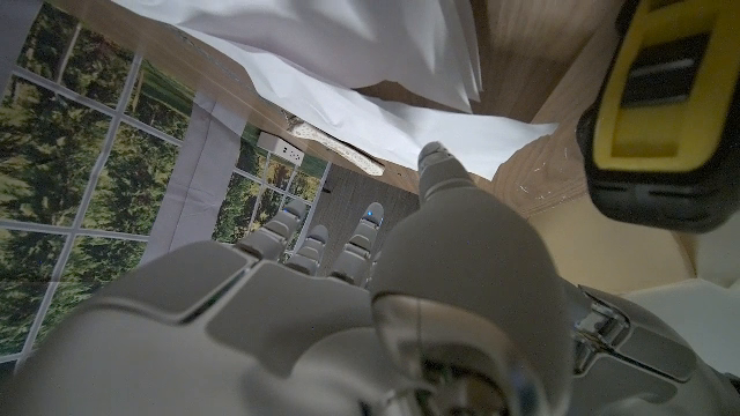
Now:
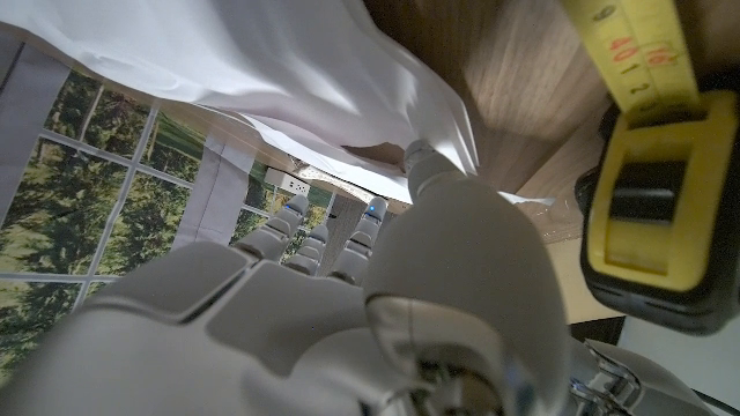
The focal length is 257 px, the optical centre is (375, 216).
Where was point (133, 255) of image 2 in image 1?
[121, 211]
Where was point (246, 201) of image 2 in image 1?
[238, 165]
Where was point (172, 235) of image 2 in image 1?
[161, 193]
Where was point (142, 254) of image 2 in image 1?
[130, 211]
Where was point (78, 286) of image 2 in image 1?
[63, 237]
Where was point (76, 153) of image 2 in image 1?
[54, 96]
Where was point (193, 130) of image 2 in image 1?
[181, 83]
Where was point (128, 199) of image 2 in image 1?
[113, 151]
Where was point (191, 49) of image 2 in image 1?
out of view
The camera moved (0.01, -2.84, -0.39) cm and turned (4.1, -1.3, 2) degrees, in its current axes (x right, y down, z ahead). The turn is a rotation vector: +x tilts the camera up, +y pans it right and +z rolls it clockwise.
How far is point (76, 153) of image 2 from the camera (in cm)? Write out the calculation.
Match in image 1: (54, 96)
Lens distortion: small, but non-square pixels can throw off triangulation
Depth ~ 41.7 cm
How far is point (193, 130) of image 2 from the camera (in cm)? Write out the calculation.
Match in image 1: (181, 83)
Lens distortion: small, but non-square pixels can throw off triangulation
Depth ~ 58.3 cm
